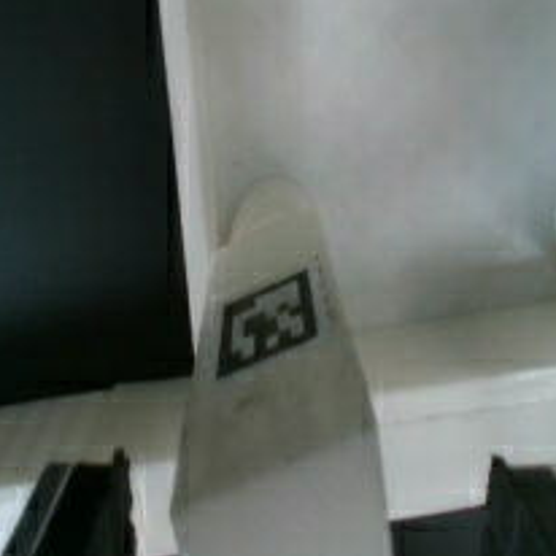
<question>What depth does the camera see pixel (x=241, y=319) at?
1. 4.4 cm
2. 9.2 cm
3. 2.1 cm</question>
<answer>2. 9.2 cm</answer>
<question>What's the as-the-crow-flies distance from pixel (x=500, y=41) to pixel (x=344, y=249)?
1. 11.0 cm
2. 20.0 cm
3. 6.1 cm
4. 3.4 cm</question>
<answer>3. 6.1 cm</answer>
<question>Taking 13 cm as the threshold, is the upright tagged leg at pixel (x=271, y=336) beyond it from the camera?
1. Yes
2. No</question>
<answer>2. No</answer>
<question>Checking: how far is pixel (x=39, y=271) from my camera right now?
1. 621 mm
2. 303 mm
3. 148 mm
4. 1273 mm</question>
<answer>3. 148 mm</answer>
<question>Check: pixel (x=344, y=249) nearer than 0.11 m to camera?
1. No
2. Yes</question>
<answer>1. No</answer>
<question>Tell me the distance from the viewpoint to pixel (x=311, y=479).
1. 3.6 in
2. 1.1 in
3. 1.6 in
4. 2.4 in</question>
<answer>4. 2.4 in</answer>
